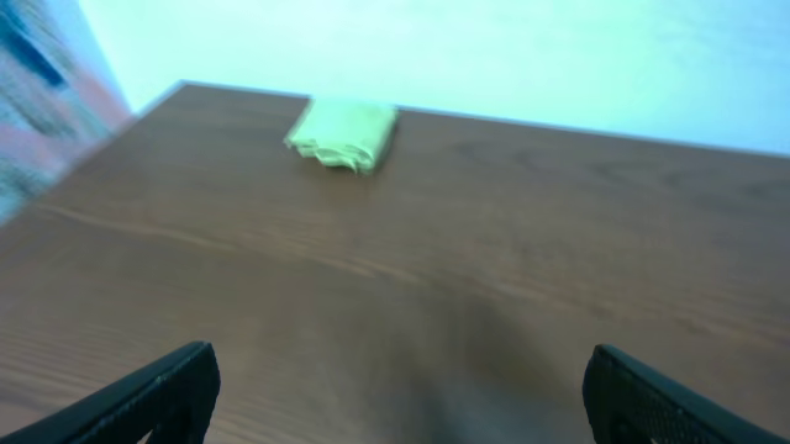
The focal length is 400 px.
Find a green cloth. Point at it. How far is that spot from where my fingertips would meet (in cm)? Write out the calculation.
Where the fingertips would meet: pixel (393, 364), depth ≈ 9.5 cm
Green cloth: pixel (338, 135), depth ≈ 53.2 cm
Forward = object depth - fingertip depth = 53.2 - 9.5 = 43.7 cm
Right of the fingertips ≈ -7.7 cm
Down from the fingertips ≈ -15.0 cm
Straight-line distance = sqrt(forward^2 + right^2 + down^2) = sqrt(43.7^2 + (-7.7)^2 + (-15.0)^2) = 46.8 cm
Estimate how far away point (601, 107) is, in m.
0.62
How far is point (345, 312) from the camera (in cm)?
39.0
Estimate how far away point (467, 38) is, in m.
0.60
